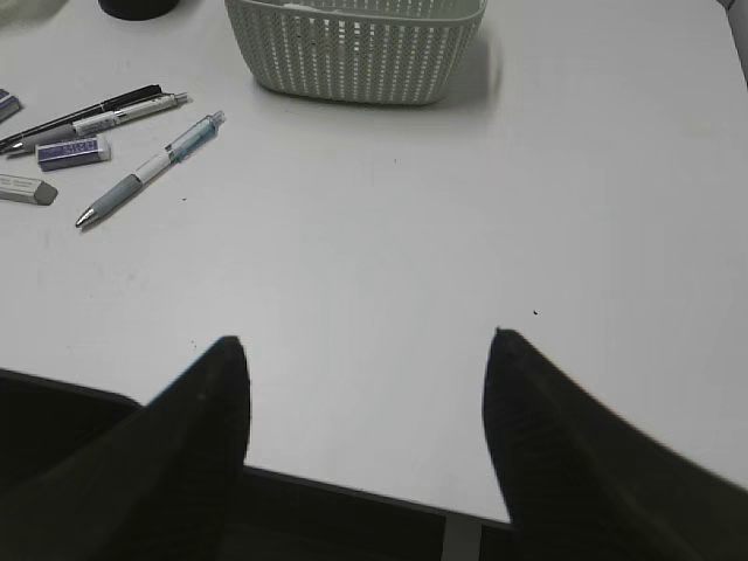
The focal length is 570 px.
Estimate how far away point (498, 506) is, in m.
0.321
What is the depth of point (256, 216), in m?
0.422
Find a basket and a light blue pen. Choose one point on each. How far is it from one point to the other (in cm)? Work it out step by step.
Basket: at (365, 52), depth ~ 43.8 cm
Light blue pen: at (203, 131), depth ~ 46.1 cm
Gap in the image plane ~ 14.1 cm
Depth gap = 46.1 - 43.8 = 2.3 cm
Straight-line distance = sqrt(gap in the image plane**2 + depth gap**2) = sqrt(14.1**2 + 2.3**2) = 14.3 cm
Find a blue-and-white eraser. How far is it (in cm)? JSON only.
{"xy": [82, 151], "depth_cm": 43.5}
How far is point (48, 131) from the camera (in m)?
0.447
